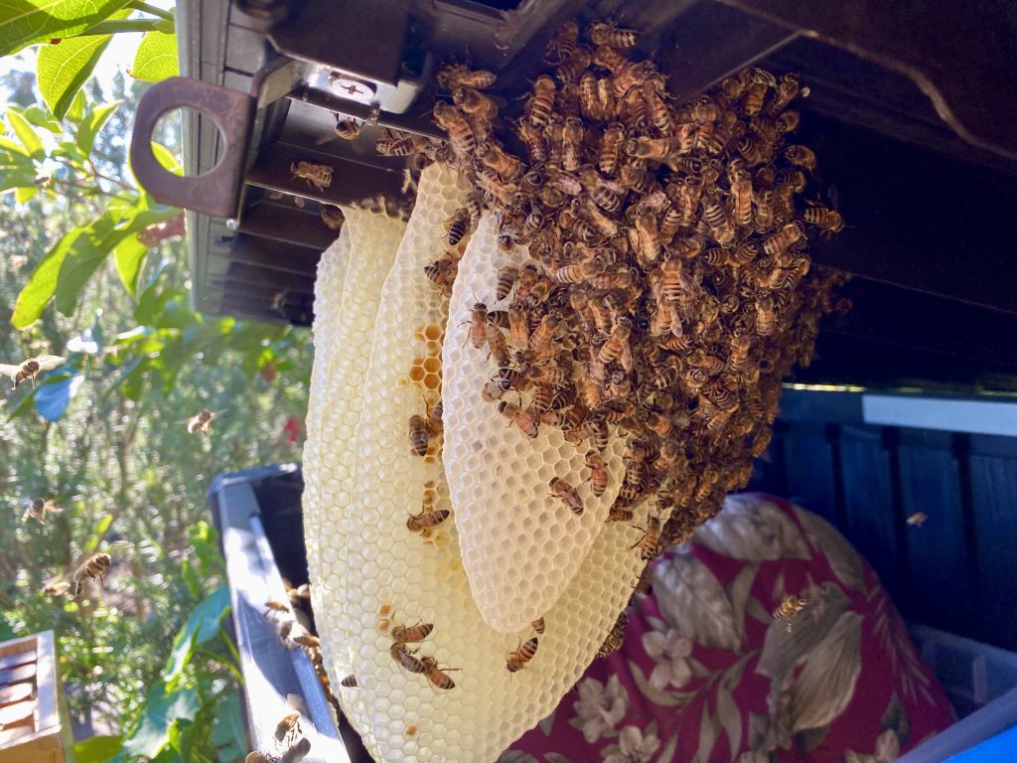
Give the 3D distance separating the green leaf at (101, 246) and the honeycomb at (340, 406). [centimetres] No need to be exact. Roughly 25 cm.
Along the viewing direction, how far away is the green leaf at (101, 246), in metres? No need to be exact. Roughly 0.56 m.
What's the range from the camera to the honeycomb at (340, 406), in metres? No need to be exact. Roughly 0.38 m.
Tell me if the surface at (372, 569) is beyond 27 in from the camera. Nope.
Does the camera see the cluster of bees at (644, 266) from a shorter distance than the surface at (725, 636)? Yep.
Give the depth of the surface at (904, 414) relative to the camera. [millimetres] Roughly 457 mm.
